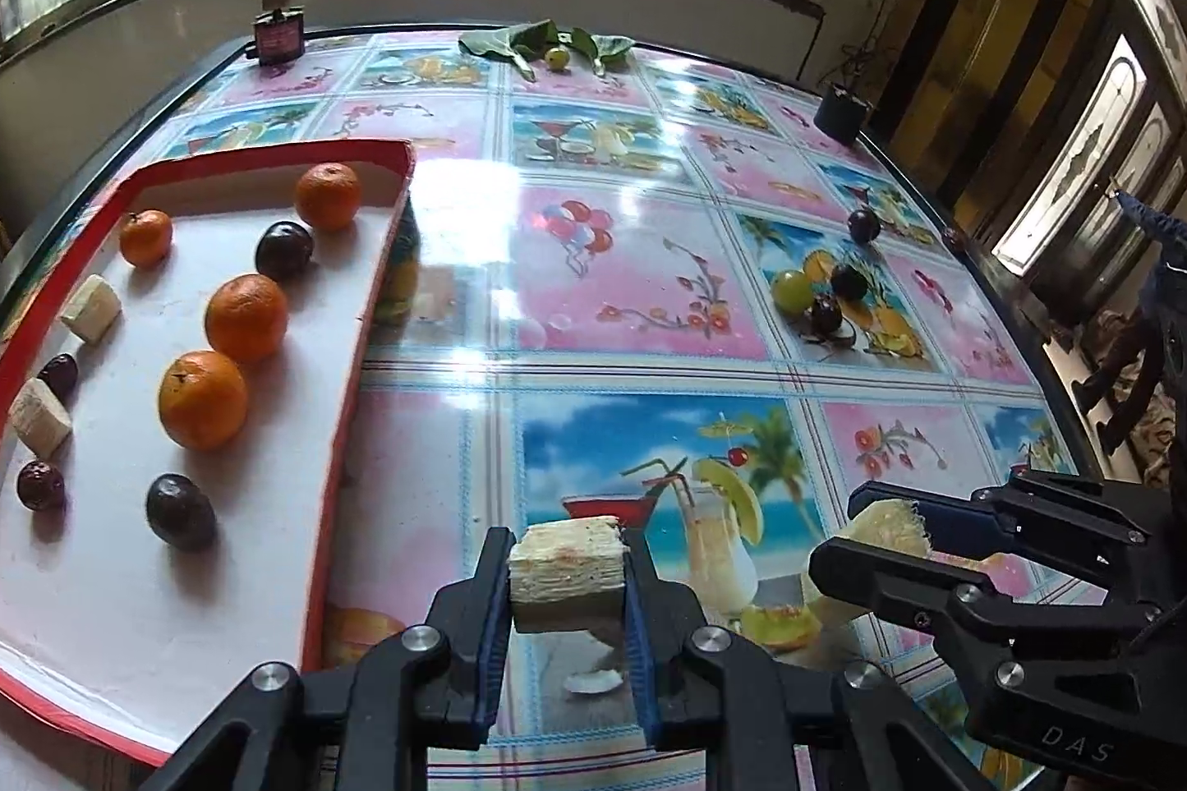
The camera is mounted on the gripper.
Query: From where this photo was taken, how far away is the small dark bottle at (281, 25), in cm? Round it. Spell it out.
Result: thirty-six centimetres
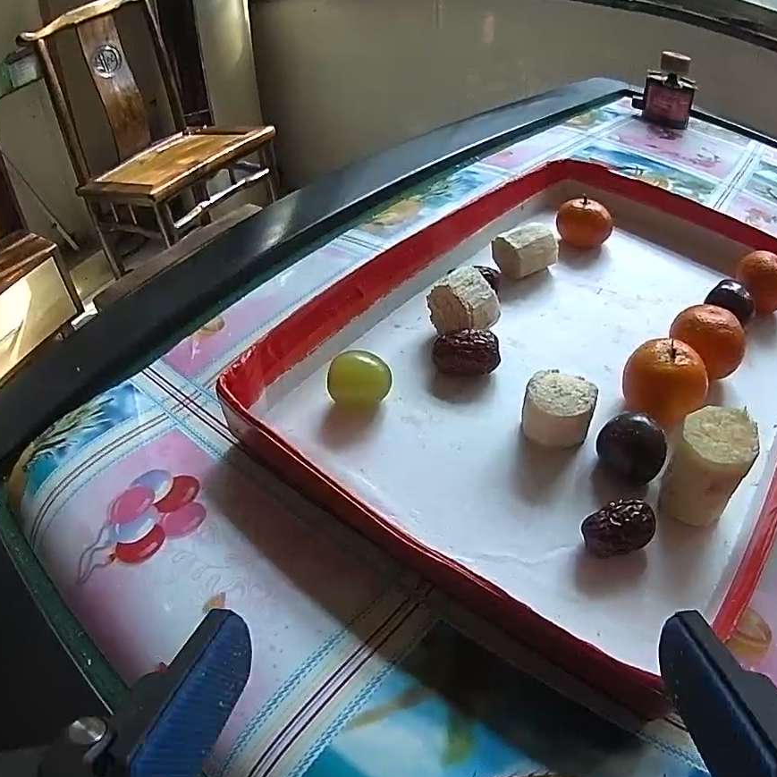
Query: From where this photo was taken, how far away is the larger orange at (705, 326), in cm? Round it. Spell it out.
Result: twenty-two centimetres
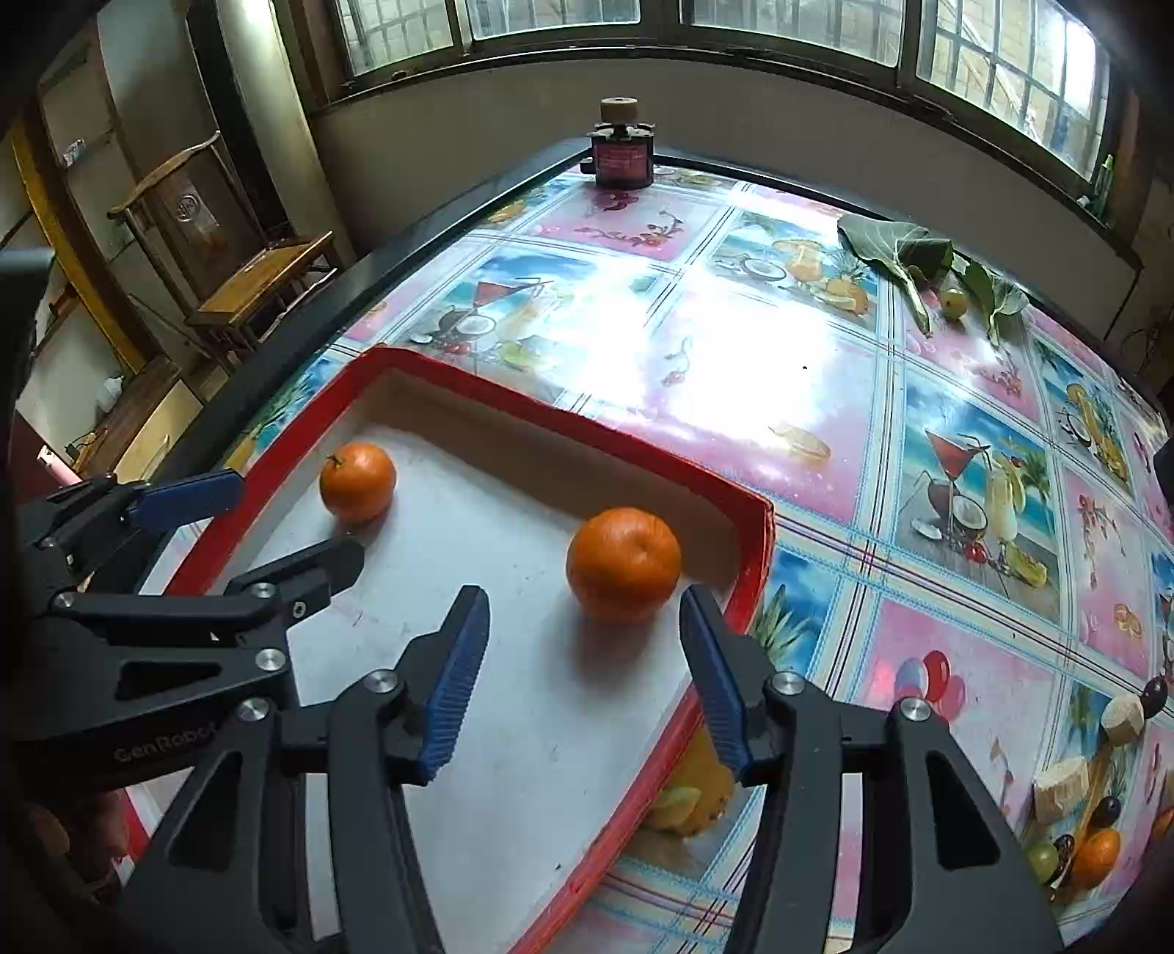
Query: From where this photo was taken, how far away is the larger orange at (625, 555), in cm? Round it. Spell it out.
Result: thirteen centimetres
